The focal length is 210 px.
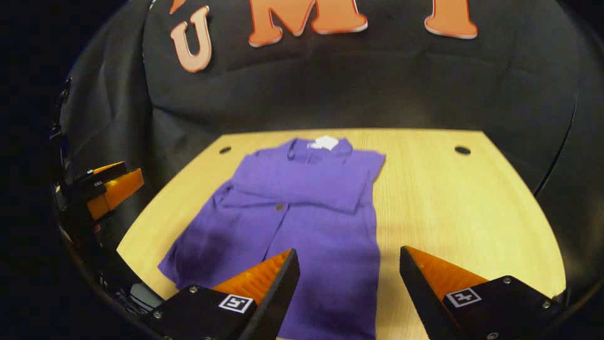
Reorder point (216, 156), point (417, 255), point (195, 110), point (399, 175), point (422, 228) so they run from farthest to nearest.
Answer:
point (195, 110)
point (216, 156)
point (399, 175)
point (422, 228)
point (417, 255)

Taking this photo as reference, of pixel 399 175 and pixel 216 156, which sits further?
pixel 216 156

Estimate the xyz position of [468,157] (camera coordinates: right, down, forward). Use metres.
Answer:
(0.456, -0.039, 0.413)

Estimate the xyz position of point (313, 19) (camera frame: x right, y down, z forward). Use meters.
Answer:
(0.002, -0.453, 0.392)

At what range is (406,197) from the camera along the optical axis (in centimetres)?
35.9

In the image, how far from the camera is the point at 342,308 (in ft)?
0.67

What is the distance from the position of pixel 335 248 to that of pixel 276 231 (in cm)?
10.9

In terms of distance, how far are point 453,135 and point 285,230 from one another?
24.30 inches

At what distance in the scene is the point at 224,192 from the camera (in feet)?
1.51

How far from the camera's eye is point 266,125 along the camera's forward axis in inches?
30.06

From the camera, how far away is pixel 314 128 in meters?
0.72

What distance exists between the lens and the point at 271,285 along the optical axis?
0.10 metres

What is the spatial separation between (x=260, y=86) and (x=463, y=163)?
0.68 metres

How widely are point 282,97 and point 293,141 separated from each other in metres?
0.18

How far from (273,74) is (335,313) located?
2.268 ft

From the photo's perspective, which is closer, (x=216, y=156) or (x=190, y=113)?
(x=216, y=156)

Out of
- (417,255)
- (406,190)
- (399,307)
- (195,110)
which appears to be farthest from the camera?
(195,110)

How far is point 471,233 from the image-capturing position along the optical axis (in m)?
0.24

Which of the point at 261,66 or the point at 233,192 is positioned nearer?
the point at 233,192

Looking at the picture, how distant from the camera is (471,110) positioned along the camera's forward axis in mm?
447

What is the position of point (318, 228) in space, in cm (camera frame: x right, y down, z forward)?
(2.6, 11.4, 33.0)

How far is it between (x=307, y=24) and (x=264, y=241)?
0.59m

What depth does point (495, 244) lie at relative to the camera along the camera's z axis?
19.7cm
